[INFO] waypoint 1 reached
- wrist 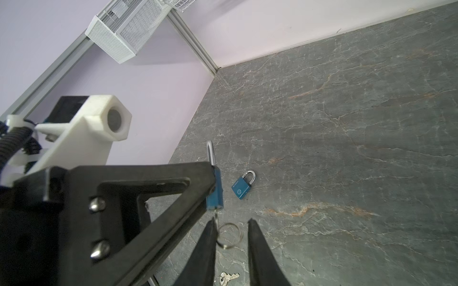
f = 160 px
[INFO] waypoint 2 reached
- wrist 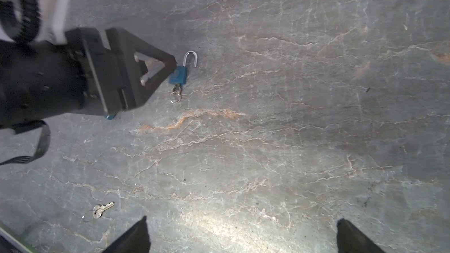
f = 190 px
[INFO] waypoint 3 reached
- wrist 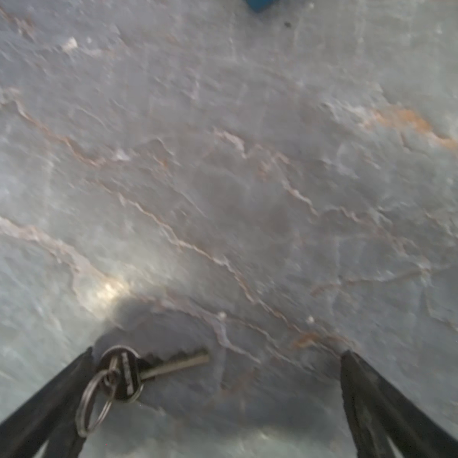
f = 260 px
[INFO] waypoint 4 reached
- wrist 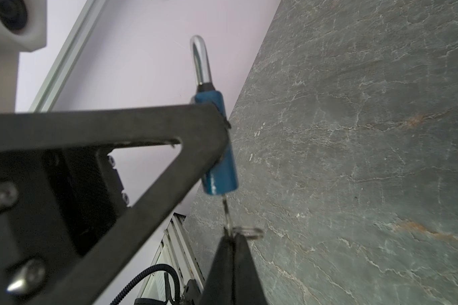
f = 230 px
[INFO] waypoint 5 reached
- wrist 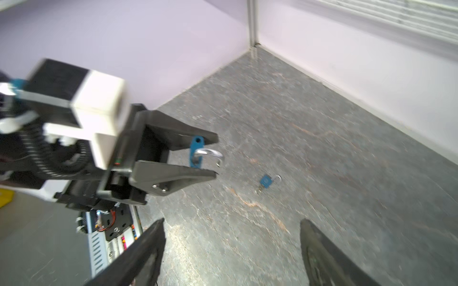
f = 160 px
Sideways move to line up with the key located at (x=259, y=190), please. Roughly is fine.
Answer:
8 centimetres to the right
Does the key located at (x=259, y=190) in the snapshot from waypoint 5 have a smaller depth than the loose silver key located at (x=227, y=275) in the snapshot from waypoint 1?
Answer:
no
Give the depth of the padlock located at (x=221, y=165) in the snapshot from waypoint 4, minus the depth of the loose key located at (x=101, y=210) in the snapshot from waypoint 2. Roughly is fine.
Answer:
-22 centimetres
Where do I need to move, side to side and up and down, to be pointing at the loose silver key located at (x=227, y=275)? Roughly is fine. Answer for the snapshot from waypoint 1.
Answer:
0 centimetres to the left, then 27 centimetres down
